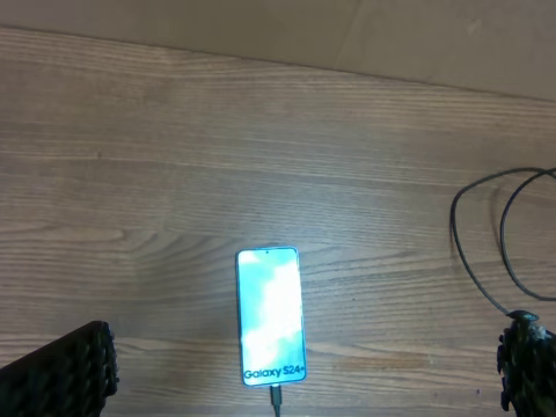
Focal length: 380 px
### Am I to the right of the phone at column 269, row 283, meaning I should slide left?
yes

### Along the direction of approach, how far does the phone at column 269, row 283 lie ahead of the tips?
approx. 30.3 cm

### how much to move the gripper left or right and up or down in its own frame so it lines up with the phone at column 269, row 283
3.5 cm to the left and 21.1 cm down

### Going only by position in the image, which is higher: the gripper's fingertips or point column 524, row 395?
the gripper's fingertips

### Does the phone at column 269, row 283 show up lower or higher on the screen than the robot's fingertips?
higher

